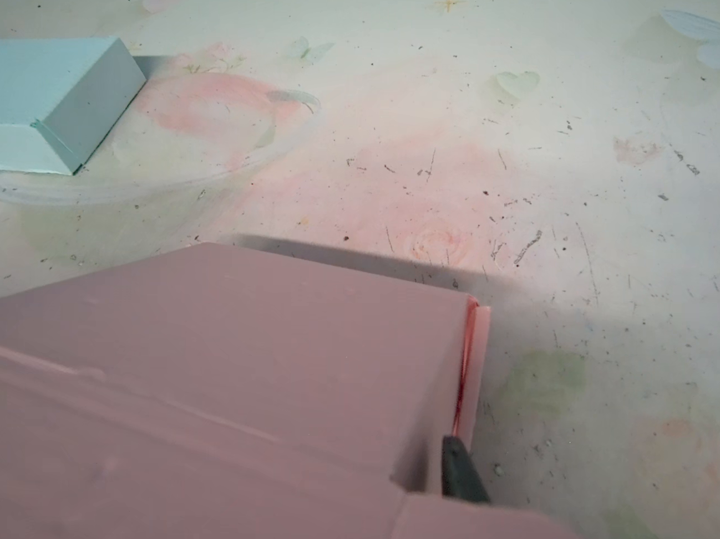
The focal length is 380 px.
**How far must you still advance to be level with the teal box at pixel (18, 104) (cm)? Leave out the unit.**
23.5

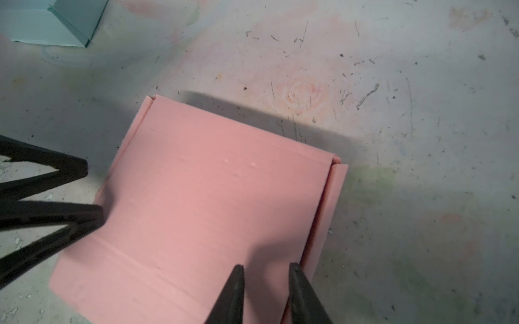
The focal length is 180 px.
**How far must you still advance to be level with the box at pixel (217, 195) (cm)? Leave out the unit.**
3.7

